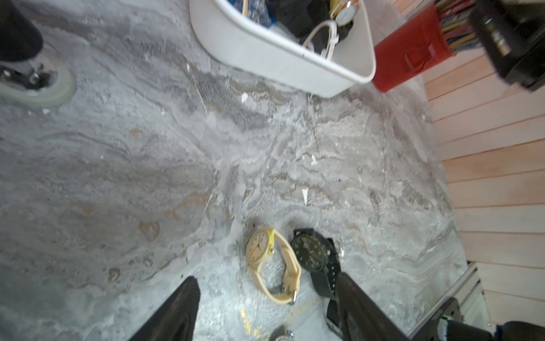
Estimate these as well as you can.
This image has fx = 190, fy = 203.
Operator: How far do you reckon the spot at <94, 319> is from the spot at <327, 98>, in cm? Number only.
Robot: 33.6
Operator: Could you estimate how far the spot at <93, 270> is from the camera, in cm? Number only.
Robot: 12.8
Operator: Which is nearer to us in this shot, the spot at <94, 319> or the spot at <327, 98>?
Robot: spot at <94, 319>
Operator: Compute the norm of the vector from the spot at <93, 270> to the spot at <400, 315>. (in cm) Number only.
Robot: 39.5
Operator: what is distance of the spot at <400, 315> to the camera
(in cm) Number only.
Robot: 29.8
Operator: Is the spot at <159, 112> less than 20 centimeters out from the lens?
Robot: Yes
